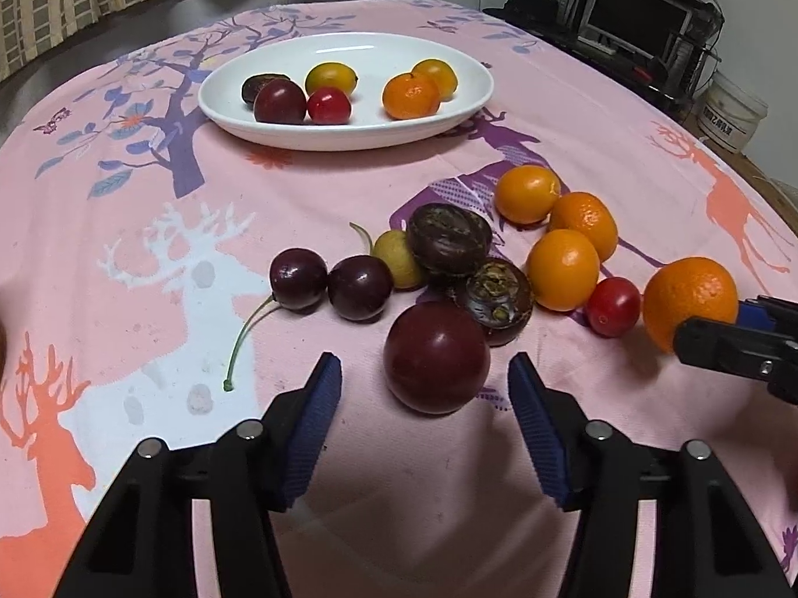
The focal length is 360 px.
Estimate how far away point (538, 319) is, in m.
0.168
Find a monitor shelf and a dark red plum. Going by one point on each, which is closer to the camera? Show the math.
Monitor shelf: pixel (639, 17), depth ≈ 97.7 cm
Dark red plum: pixel (436, 358), depth ≈ 11.5 cm
Depths: 11.5 < 97.7
Closer to the camera: dark red plum
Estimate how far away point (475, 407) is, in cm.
13.8
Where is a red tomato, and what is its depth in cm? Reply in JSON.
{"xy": [614, 298], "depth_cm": 15.3}
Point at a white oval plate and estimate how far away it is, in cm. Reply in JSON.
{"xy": [464, 113], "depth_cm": 22.3}
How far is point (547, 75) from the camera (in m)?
0.387
